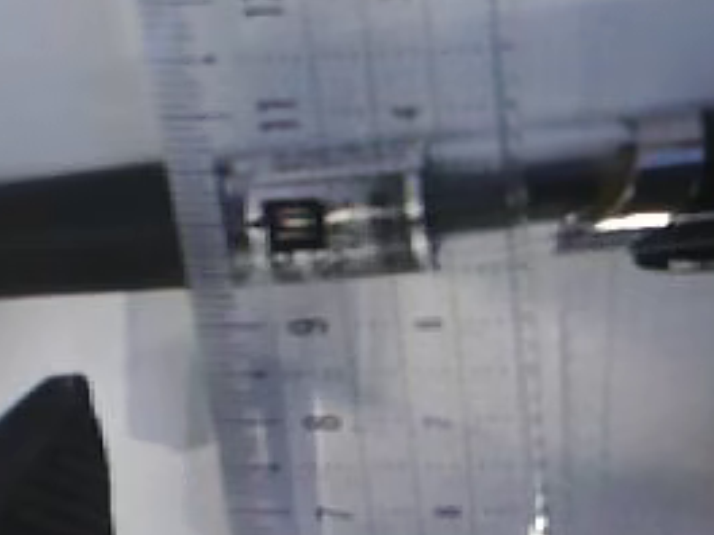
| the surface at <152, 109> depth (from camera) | 123 millimeters |
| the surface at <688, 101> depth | 112 millimeters |
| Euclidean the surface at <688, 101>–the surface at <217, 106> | 40 millimeters |
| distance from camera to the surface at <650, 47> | 111 millimeters |
